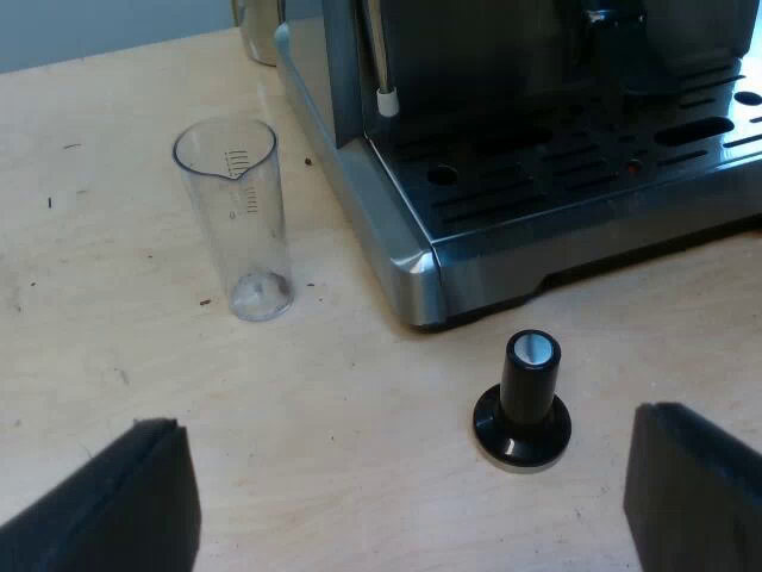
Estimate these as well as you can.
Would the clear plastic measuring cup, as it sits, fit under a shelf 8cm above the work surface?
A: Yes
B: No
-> B
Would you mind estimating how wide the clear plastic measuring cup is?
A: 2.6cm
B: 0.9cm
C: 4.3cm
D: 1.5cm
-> C
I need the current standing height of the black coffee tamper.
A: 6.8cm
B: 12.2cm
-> A
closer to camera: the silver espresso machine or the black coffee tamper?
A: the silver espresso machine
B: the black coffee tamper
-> B
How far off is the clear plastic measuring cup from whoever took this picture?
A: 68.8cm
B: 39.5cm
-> B
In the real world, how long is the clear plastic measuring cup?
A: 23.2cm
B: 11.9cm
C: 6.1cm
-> B
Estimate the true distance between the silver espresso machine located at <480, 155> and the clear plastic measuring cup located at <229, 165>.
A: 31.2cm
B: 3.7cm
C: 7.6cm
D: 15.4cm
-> D
